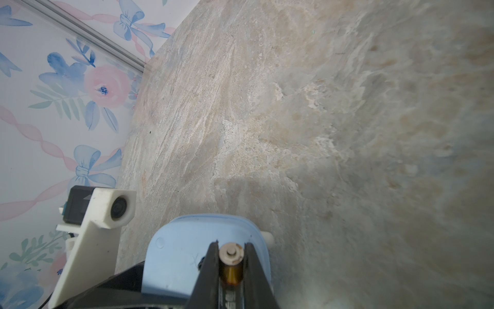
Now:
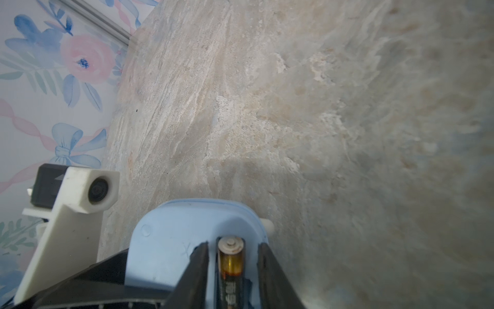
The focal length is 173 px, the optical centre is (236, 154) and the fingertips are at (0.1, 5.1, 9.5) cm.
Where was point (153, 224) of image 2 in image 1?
[166, 237]
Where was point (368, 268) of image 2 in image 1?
[362, 281]
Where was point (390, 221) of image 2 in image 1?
[380, 237]
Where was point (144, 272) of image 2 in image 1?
[158, 281]
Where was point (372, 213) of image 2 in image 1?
[364, 229]
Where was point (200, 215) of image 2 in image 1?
[206, 229]
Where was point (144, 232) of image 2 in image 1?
[158, 244]
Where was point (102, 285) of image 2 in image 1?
[122, 292]
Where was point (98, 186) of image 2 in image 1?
[119, 204]
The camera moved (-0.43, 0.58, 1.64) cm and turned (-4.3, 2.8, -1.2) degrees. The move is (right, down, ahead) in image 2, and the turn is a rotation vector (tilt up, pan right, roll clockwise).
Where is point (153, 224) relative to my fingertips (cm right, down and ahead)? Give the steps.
Match in image 1: (166, 237)
Lens distortion: small
Without the rotation = (166, 237) rotated by (4.3, -2.8, 1.2) degrees = (157, 222)
Shift in x = 157 - 153 = 4 px, too small to triangulate
Estimated depth ~ 10.4 cm
Right of the camera ~ -4.9 cm
Down from the camera ~ 3.9 cm
From the fingertips = (right, down, depth) - fingertips = (-4.9, 3.9, 10.4) - (0.1, 5.1, 9.5) = (-5.0, -1.2, 0.9) cm
If I closed now, would that point be between the fingertips? no
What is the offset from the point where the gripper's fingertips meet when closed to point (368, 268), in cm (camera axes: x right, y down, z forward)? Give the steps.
Match in image 1: (362, 281)
Lens distortion: small
Without the rotation = (362, 281) rotated by (4.3, -2.8, 1.2) degrees = (341, 261)
Shift in x = 341 - 368 = -27 px
Pixels from centre = 341 - 236 = 105 px
Depth = (focal length * move right - pixels from centre * move ahead) / shift = (173 * (-0.43) - 105 * 1.64) / (-27) = (-74.39 - 172.2) / (-27) = -246.59 / (-27) = 9.1 cm
Right of the camera ~ 7.0 cm
Down from the camera ~ 5.6 cm
From the fingertips = (right, down, depth) - fingertips = (7.0, 5.6, 9.1) - (0.1, 5.1, 9.5) = (6.9, 0.5, -0.4) cm
If I closed now, would that point be between the fingertips? no
